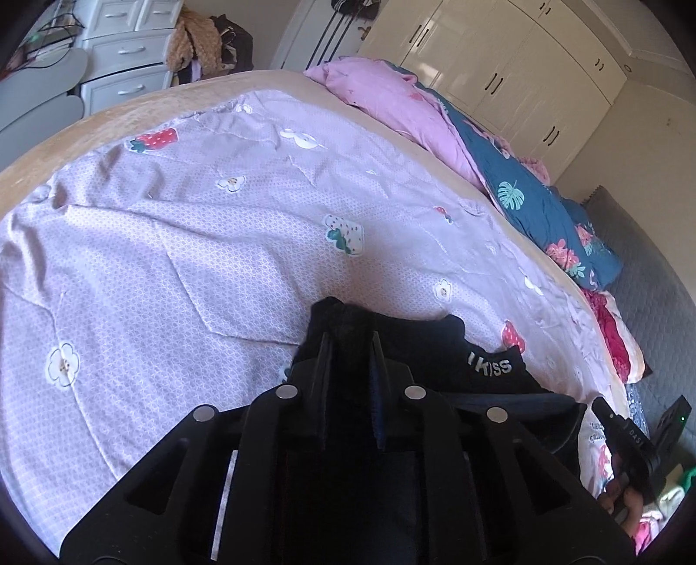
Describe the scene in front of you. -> You are facing a bed in a bedroom, with a black garment lying on its pale, patterned sheet right by your gripper. Colourful bedding is bunched up along the far side of the bed, near a grey headboard. Behind it are cream cupboards, with a chest of drawers at the upper left.
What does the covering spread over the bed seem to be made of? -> Woven fabric, possibly cotton
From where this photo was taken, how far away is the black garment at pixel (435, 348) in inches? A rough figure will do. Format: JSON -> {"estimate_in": 10}
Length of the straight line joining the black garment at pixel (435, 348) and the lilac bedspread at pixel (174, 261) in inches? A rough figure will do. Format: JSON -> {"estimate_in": 10}
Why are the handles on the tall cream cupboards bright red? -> They aren't red; they're dark.
